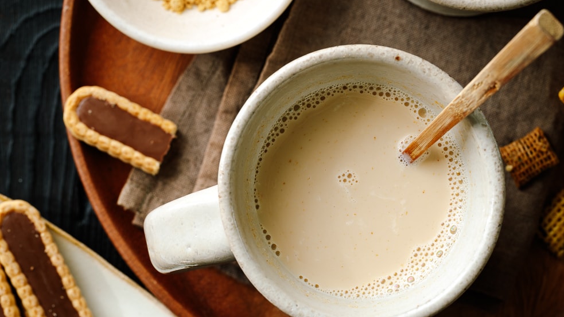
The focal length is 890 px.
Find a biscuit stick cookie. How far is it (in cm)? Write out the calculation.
Position in the image: (119, 127)
Edge pixels: (65, 101), (167, 151)
Apparent size = √((167 - 65)² + (151 - 101)²) = 114 px
Physical size ≈ 4.3 cm
Distance from the camera = focal length · physical size / apparent size = 890 · 4.3 / 114 = 33.6 cm
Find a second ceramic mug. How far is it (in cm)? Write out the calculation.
Position in the image: (240, 223)
Edge pixels: (147, 231), (502, 165)
Apparent size = √((502 - 147)² + (231 - 165)²) = 361 px
Physical size ≈ 11.4 cm
Distance from the camera = focal length · physical size / apparent size = 890 · 11.4 / 361 = 28.1 cm
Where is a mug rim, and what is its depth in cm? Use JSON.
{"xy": [257, 269], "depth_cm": 27.5}
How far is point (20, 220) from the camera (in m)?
0.342
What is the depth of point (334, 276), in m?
0.301
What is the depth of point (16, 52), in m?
0.379
